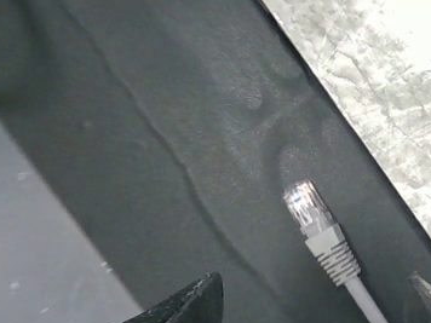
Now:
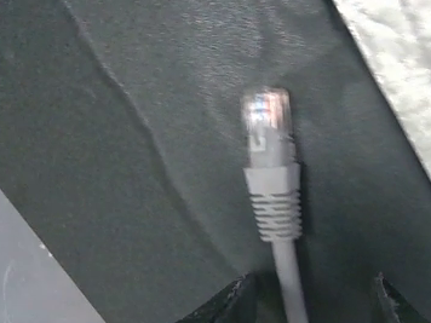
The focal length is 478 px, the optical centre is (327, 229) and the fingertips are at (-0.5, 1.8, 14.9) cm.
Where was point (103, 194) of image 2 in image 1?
[151, 217]
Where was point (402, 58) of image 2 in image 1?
[359, 99]
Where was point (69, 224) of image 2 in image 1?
[125, 243]
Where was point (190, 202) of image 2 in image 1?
[216, 216]
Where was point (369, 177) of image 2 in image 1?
[346, 185]
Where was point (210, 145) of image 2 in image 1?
[228, 173]
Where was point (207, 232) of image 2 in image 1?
[228, 239]
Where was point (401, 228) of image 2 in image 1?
[374, 221]
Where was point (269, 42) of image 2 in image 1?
[266, 98]
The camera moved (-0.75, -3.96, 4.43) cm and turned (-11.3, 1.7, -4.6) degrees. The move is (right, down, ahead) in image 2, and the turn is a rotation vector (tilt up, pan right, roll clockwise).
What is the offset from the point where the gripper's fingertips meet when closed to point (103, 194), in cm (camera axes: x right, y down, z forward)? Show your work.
Match in image 1: (151, 217)
Lens distortion: small
Without the rotation = (151, 217) rotated by (11.3, -1.7, 4.6) degrees = (135, 105)
Parallax in y = 105 − 194 = -89 px
Pixels from centre = 105 − 229 = -124 px
Depth = (focal length × move down − pixels from centre × move ahead) ÷ parallax = (478 × (-3.96) − (-124) × 4.43) ÷ (-89) = (-1892.88 − (-549.32)) ÷ (-89) = -1343.56 ÷ (-89) = 15.1 cm
Right of the camera = (x − centre x) × depth ÷ focal length = (103 − 327) × 15.1 ÷ 478 = -7.1 cm
Down from the camera = (y − centre y) × depth ÷ focal length = (194 − 229) × 15.1 ÷ 478 = -1.1 cm
Offset = (right, down, depth) − fingertips = (-7.1, -1.1, 15.1) − (-0.5, 1.8, 14.9) = (-6.6, -2.9, 0.2) cm
Between the fingers? no
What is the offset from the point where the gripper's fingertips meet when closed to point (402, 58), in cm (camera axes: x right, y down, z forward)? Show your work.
Match in image 1: (359, 99)
Lens distortion: small
Without the rotation = (359, 99) rotated by (11.3, -1.7, 4.6) degrees = (362, -6)
Parallax in y = -6 − 58 = -64 px
Pixels from centre = -6 − 229 = -235 px
Depth = (focal length × move down − pixels from centre × move ahead) ÷ parallax = (478 × (-3.96) − (-235) × 4.43) ÷ (-64) = (-1892.88 − (-1041.05)) ÷ (-64) = -851.83 ÷ (-64) = 13.3 cm
Right of the camera = (x − centre x) × depth ÷ focal length = (402 − 327) × 13.3 ÷ 478 = 2.1 cm
Down from the camera = (y − centre y) × depth ÷ focal length = (58 − 229) × 13.3 ÷ 478 = -4.8 cm
Offset = (right, down, depth) − fingertips = (2.1, -4.8, 13.3) − (-0.5, 1.8, 14.9) = (2.6, -6.6, -1.6) cm
Between the fingers? no
